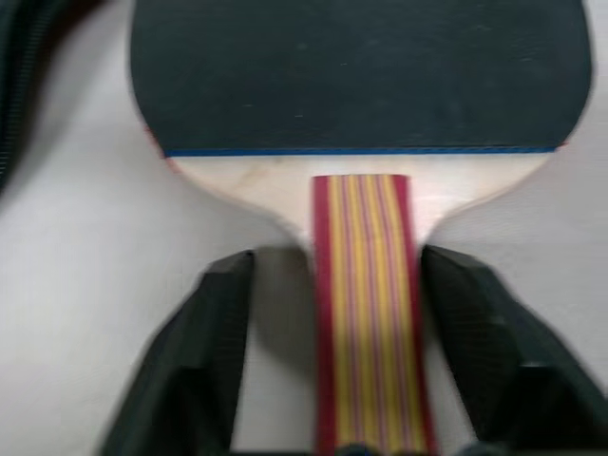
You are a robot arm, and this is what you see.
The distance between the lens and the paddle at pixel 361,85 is 11.1 centimeters.
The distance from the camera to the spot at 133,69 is 11.7 centimeters.
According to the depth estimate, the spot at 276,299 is 9.9 centimeters from the camera.
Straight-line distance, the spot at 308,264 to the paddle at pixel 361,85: 5.6 centimeters.
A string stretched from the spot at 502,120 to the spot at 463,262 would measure 5.5 centimeters.
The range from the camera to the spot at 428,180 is 10.2 centimeters.
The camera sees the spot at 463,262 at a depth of 8.1 centimeters.
